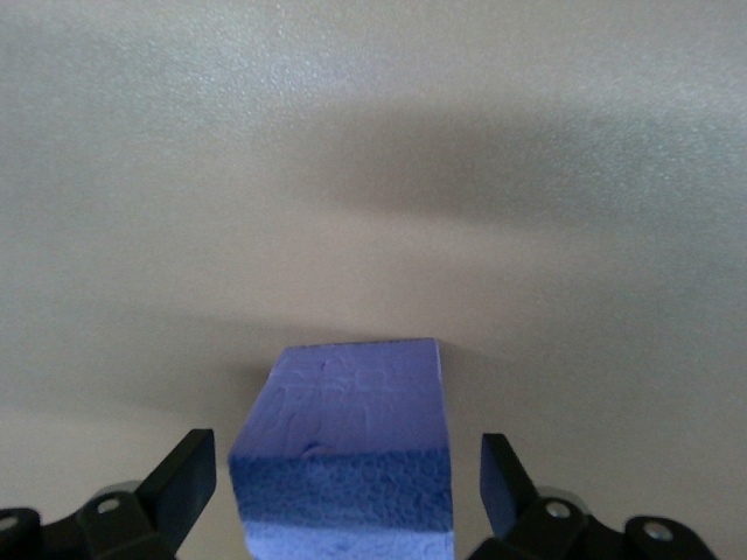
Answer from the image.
Tell me how far the end effector's fingertips are from the purple block near column 341, row 467.
(A) 50 mm
(B) 71 mm
=> (A)
